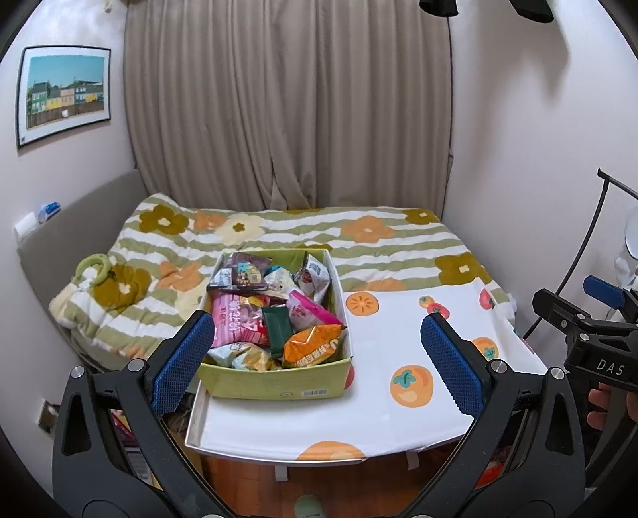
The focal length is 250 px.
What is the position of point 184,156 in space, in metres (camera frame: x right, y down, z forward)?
(-0.877, -0.585, 1.369)

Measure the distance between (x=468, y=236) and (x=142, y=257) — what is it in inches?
68.47

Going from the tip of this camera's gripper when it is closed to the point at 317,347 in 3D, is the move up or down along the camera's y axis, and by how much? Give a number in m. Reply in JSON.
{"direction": "down", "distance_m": 0.118}

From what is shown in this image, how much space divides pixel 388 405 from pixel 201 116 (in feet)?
5.377

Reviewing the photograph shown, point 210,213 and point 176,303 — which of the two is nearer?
point 176,303

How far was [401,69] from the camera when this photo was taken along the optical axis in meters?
1.184

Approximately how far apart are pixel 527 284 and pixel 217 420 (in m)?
1.206

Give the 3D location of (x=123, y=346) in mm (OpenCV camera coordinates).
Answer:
(-672, 347, 596)

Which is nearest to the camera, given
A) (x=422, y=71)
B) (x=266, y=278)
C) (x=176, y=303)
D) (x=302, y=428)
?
(x=302, y=428)

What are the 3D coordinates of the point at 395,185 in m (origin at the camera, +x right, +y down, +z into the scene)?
(0.528, -0.417, 1.608)

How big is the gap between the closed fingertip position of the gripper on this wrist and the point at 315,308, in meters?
0.275

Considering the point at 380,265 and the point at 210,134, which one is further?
the point at 210,134

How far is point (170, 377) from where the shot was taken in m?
0.069

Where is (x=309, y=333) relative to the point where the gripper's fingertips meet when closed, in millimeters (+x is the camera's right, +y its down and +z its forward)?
(-14, 99, 227)

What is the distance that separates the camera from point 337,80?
1.196 metres

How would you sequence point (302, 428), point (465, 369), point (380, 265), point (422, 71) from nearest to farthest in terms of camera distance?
point (465, 369)
point (302, 428)
point (380, 265)
point (422, 71)

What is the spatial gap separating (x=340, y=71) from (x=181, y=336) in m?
1.521

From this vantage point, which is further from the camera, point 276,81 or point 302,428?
point 276,81

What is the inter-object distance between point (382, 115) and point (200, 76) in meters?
1.158

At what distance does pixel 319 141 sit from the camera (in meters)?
1.424

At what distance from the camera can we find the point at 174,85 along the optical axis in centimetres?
108.5

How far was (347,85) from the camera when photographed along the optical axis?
4.044 feet

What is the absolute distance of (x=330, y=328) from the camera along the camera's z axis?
1.176 ft

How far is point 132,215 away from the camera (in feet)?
3.548

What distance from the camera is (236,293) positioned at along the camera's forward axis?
16.91 inches

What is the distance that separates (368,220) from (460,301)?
2.784ft

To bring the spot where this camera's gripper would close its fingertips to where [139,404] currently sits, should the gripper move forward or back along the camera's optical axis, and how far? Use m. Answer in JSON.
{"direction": "back", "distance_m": 0.083}
